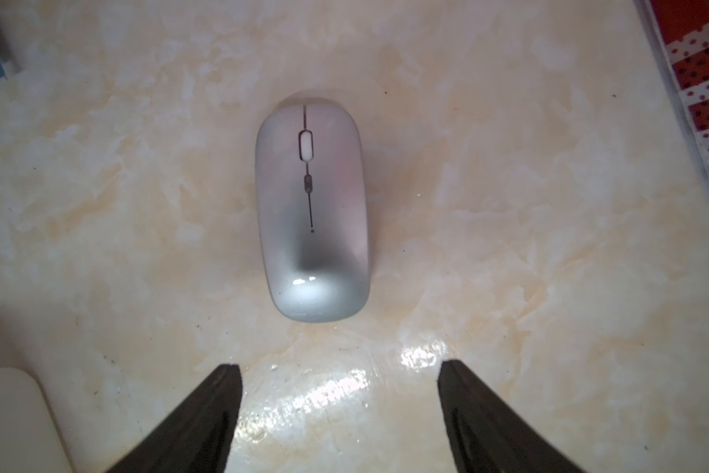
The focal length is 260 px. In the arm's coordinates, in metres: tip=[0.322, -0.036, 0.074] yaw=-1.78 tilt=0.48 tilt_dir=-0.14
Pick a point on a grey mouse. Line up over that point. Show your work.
Grey mouse: pixel (309, 155)
Going straight down, the gripper lands at: (340, 324)
Offset right in the picture: about -0.016 m
Offset up in the picture: about 0.089 m
Picture right, in the arm's axes = (cos(yaw), sin(yaw)) = (cos(-1.78), sin(-1.78)) = (-0.208, -0.978)
Picture up, in the arm's axes = (-sin(yaw), cos(yaw)) = (0.978, -0.208)
Move = offset right * picture right + offset up * picture up = -0.016 * (-0.208, -0.978) + 0.089 * (0.978, -0.208) = (0.090, -0.003) m
New position = tip + move = (0.322, -0.036) + (0.090, -0.003) = (0.412, -0.039) m
Length of the move = sqrt(0.090^2 + (-0.003)^2) = 0.090 m
Lined up before the move (within 0.02 m)? 0.090 >= 0.02, so no
